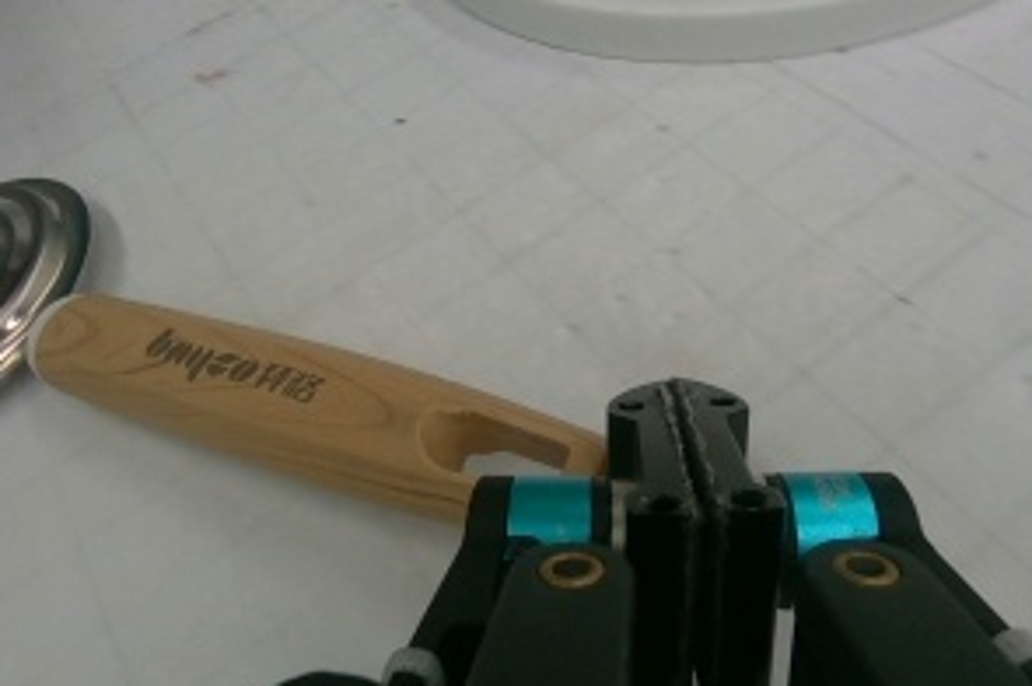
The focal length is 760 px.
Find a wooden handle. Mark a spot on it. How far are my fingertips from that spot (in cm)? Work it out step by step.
Where the fingertips would meet: pixel (650, 463), depth ~ 11.2 cm
Wooden handle: pixel (351, 421), depth ~ 12.3 cm
Forward = object depth - fingertip depth = 12.3 - 11.2 = 1.1 cm
Right of the fingertips ~ -4.7 cm
Down from the fingertips ~ -0.6 cm
Straight-line distance = sqrt(forward**2 + right**2 + down**2) = sqrt(1.1**2 + (-4.7)**2 + (-0.6)**2) = 4.9 cm
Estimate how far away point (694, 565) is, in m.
0.078
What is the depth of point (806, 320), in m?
0.137
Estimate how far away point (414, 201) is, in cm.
16.9
